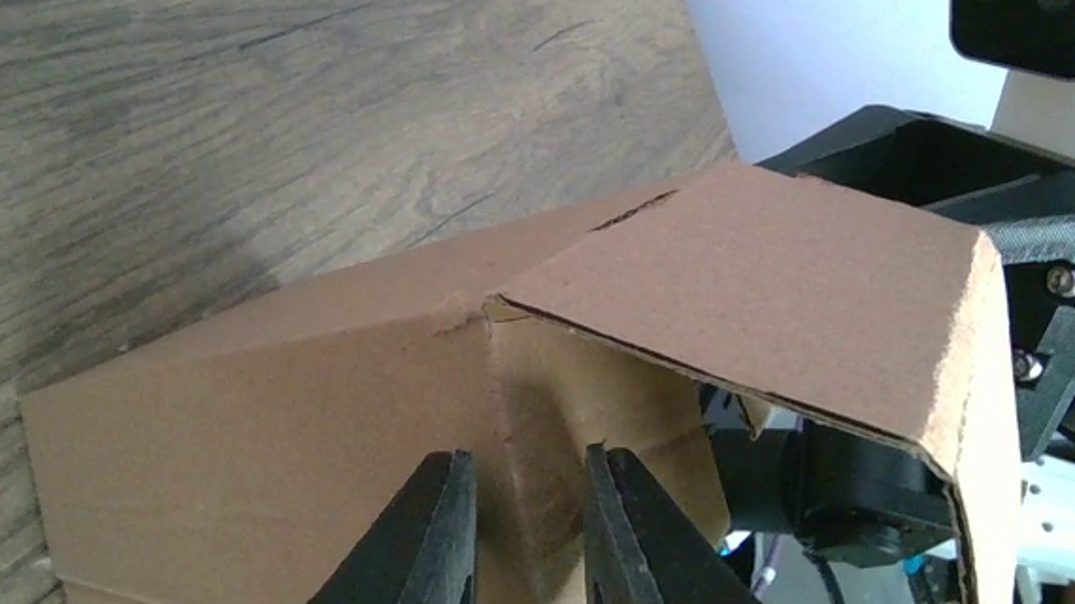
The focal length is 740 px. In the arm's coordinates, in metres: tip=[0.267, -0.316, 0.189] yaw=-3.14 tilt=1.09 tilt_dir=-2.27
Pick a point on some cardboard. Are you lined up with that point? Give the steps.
Cardboard: pixel (219, 463)
Spot straight below the gripper: (372, 487)
Offset right in the image ≈ -0.003 m
Offset up in the image ≈ 0.004 m
Image right, in the arm's axes = (cos(yaw), sin(yaw)) = (cos(-3.14), sin(-3.14)) = (-1.000, -0.002)
Image up, in the arm's axes = (-sin(yaw), cos(yaw)) = (0.002, -1.000)
Move = offset right · image right + offset up · image up = -0.003 · (-1.000, -0.002) + 0.004 · (0.002, -1.000) = (0.003, -0.004) m
New position = tip + move = (0.267, -0.316) + (0.003, -0.004) = (0.270, -0.320) m
Length of the move = √(0.003² + (-0.004)²) = 0.005 m
Lined up (within 0.02 m)? 0.005 < 0.02, so yes
